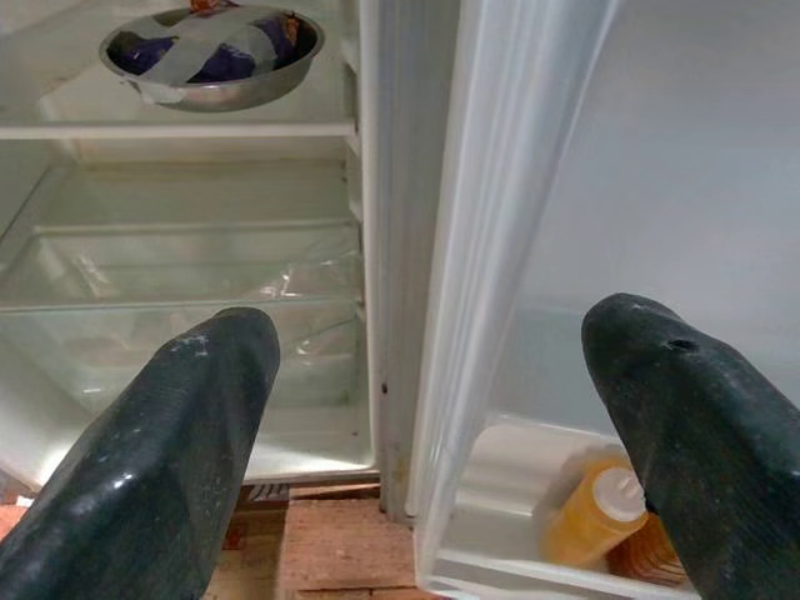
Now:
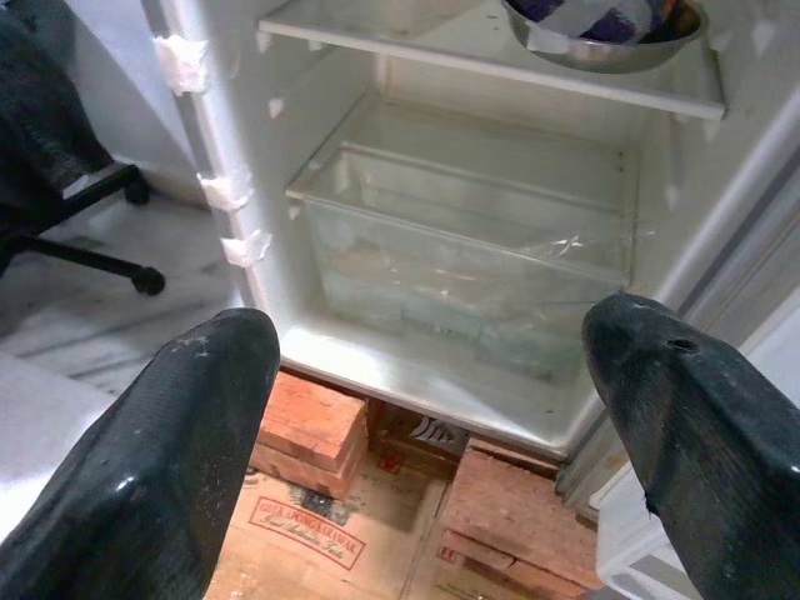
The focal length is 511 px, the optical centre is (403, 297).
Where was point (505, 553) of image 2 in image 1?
[359, 588]
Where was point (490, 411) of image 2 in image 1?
[297, 456]
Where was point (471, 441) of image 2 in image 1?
[291, 492]
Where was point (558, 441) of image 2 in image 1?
[369, 460]
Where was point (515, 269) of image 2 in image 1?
hidden
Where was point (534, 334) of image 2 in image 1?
[310, 366]
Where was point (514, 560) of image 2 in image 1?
[370, 591]
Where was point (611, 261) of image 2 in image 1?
[342, 281]
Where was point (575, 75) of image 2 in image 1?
[204, 120]
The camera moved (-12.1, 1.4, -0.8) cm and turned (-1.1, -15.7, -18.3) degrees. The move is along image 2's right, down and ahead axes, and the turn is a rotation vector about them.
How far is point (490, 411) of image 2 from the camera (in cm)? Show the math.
Match in image 1: (297, 456)
Lens distortion: small
Without the rotation = (297, 456) rotated by (1.1, 15.7, 18.3) degrees = (395, 423)
Disparity in x = 395 - 490 = -95 px
Pixels from centre = 395 - 403 = -8 px
Depth = (focal length × move right - pixels from centre × move ahead) / disparity = (511 × (-12.1) - (-8) × (-0.8)) / (-95) = (-6183.1 - 6.4) / (-95) = -6189.5 / (-95) = 65.2 cm
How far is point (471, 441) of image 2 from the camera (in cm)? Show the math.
Match in image 1: (291, 492)
Lens distortion: small
Without the rotation = (291, 492) rotated by (1.1, 15.7, 18.3) degrees = (379, 453)
Disparity in x = 379 - 471 = -92 px
Pixels from centre = 379 - 403 = -24 px
Depth = (focal length × move right - pixels from centre × move ahead) / disparity = (511 × (-12.1) - (-24) × (-0.8)) / (-92) = (-6183.1 - 19.2) / (-92) = -6202.3 / (-92) = 67.4 cm
